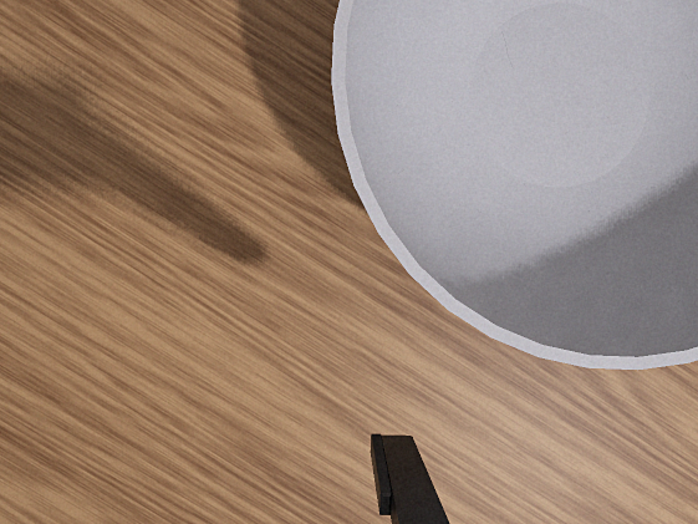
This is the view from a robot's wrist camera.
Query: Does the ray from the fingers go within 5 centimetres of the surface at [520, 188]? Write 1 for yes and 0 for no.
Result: 0
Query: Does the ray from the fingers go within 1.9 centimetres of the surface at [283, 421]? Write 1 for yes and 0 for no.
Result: 0
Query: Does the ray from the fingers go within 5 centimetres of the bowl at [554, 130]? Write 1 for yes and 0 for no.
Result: 0
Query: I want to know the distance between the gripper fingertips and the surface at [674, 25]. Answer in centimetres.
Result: 17.9 centimetres
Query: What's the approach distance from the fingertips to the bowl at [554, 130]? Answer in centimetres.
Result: 7.7 centimetres
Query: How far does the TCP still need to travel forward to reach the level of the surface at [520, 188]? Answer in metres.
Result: 0.074 metres
